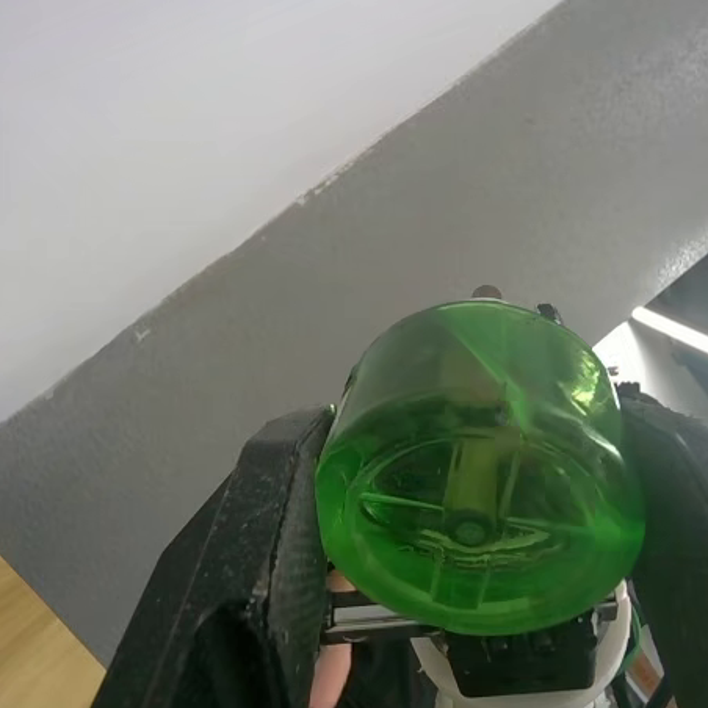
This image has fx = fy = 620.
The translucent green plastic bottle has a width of 3.9 centimetres.
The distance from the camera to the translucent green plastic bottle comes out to 7.6 centimetres.
